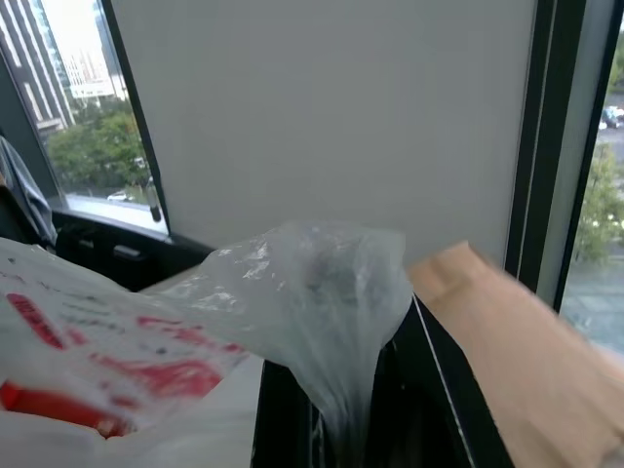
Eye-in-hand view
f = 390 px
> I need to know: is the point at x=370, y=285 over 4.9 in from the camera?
no
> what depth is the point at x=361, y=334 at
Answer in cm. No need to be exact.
7 cm
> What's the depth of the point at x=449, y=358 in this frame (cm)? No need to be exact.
6 cm
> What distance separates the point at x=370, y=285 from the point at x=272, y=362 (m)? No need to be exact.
0.02 m
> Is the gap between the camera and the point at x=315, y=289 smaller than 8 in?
yes
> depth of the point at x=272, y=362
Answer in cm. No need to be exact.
7 cm
